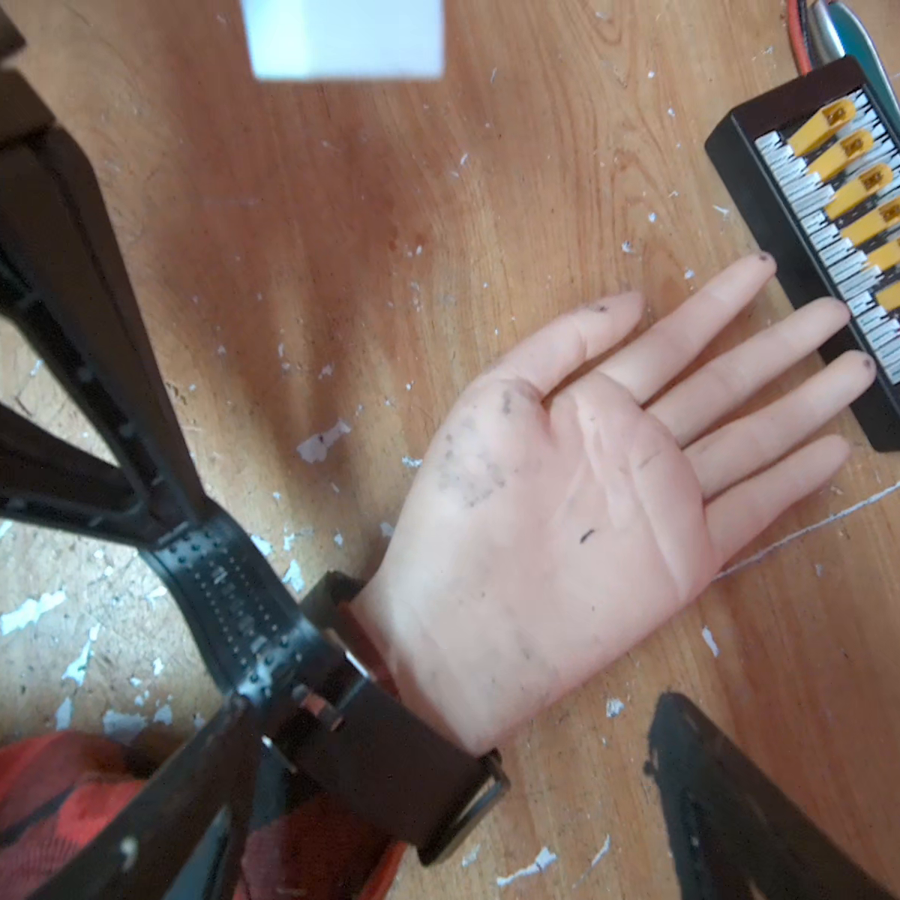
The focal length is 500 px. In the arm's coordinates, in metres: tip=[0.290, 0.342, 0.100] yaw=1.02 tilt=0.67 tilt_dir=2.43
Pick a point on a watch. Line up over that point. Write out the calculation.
Watch: at (398, 747)
Going straight down, the gripper lands at: (438, 669)
Gap right in the image ≈ -0.010 m
Gap up in the image ≈ -0.013 m
Image right, in the arm's axes = (cos(yaw), sin(yaw)) = (cos(1.02), sin(1.02)) = (0.523, 0.852)
Image up, in the arm's axes = (-sin(yaw), cos(yaw)) = (-0.852, 0.523)
Move = gap right × image right + gap up × image up = -0.010 × (0.523, 0.852) + (-0.013) × (-0.852, 0.523) = (0.006, -0.015) m
New position = tip + move = (0.290, 0.342) + (0.006, -0.015) = (0.296, 0.327) m
Distance to move = √(0.006² + (-0.015)²) = 0.016 m
Already lined up (within 0.02 m)? 0.016 < 0.02, so yes
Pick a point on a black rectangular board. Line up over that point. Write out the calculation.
Black rectangular board: at (874, 257)
Going straight down, the gripper lands at: (438, 669)
Gap right in the image ≈ 0.172 m
Gap up in the image ≈ 0.136 m
Image right, in the arm's axes = (cos(yaw), sin(yaw)) = (cos(1.02), sin(1.02)) = (0.523, 0.852)
Image up, in the arm's axes = (-sin(yaw), cos(yaw)) = (-0.852, 0.523)
Move = gap right × image right + gap up × image up = 0.172 × (0.523, 0.852) + 0.136 × (-0.852, 0.523) = (-0.026, 0.218) m
New position = tip + move = (0.290, 0.342) + (-0.026, 0.218) = (0.264, 0.560) m
Distance to move = √((-0.026)² + 0.218²) = 0.220 m
Already lined up (within 0.02 m)? 0.220 ≥ 0.02, so no
